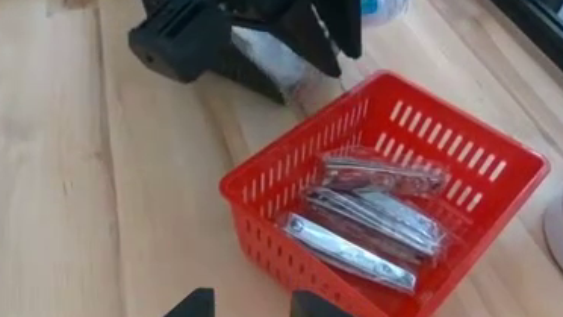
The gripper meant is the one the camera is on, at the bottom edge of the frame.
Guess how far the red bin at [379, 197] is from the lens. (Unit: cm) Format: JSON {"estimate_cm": 29.9}
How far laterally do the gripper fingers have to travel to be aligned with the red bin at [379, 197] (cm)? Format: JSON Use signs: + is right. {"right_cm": 8.8}
